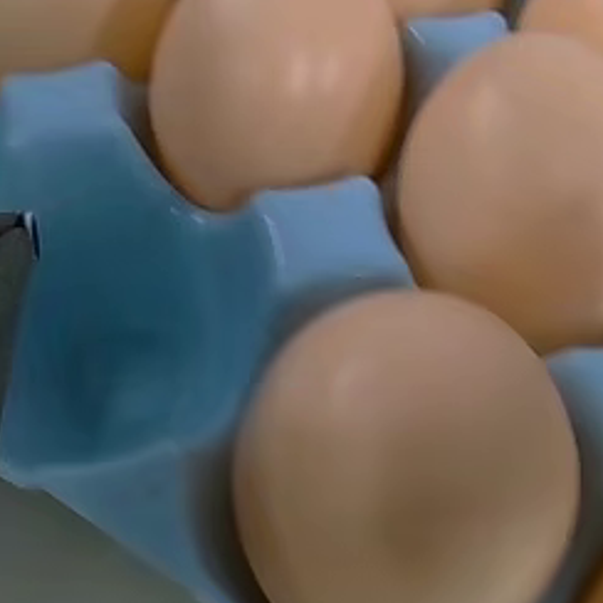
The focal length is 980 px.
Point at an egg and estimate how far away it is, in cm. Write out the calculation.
Position in the image: (409, 470)
Opposite edges: (246, 553), (563, 407)
Apparent size = √((563 - 246)² + (553 - 407)²) = 349 px
Physical size ≈ 4.0 cm
Depth = focal length × physical size / apparent size = 980 × 4.0 / 349 = 11.2 cm
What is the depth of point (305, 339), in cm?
11.6
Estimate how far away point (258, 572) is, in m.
0.110
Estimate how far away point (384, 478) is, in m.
0.103
